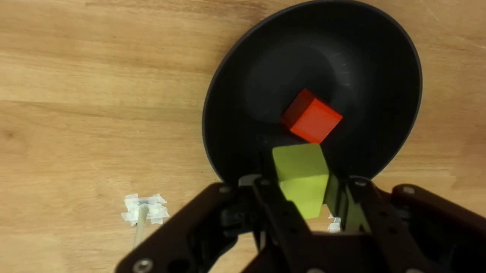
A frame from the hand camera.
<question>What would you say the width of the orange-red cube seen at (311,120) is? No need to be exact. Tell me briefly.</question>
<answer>The span of the orange-red cube seen at (311,120) from edge to edge is 4 centimeters.</answer>
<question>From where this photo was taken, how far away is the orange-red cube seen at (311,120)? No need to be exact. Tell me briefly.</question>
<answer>The z-distance from the camera to the orange-red cube seen at (311,120) is 25 centimeters.</answer>
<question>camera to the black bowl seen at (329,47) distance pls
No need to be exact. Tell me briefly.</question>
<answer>The camera is separated from the black bowl seen at (329,47) by 24 centimeters.</answer>
